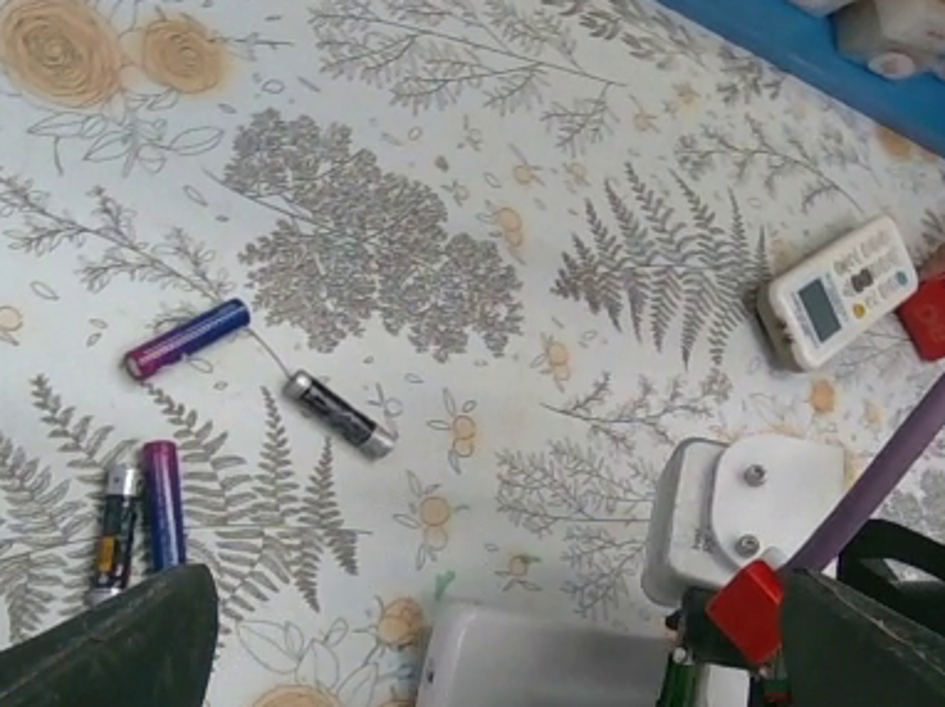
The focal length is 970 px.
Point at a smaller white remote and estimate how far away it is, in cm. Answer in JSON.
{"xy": [834, 292], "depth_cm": 50.1}
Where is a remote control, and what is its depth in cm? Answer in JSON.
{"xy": [540, 688], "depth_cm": 35.8}
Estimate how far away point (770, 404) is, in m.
0.49
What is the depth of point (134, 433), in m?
0.30
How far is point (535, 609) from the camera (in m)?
0.38
